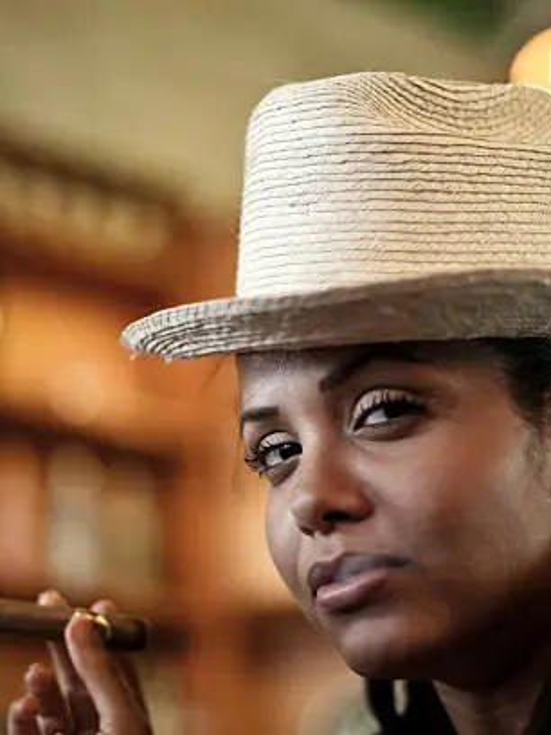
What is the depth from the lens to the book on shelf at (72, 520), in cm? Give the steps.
Edges: (74, 448), (74, 591)
Actual size parallel to the image plane ≈ 33.8 cm
Size in pixels = 591 − 448 = 143 px
Focal length ≈ 1360 px
Distance = focal length × actual size / size in pixels = 1360 × 33.8 / 143 = 321.5 cm
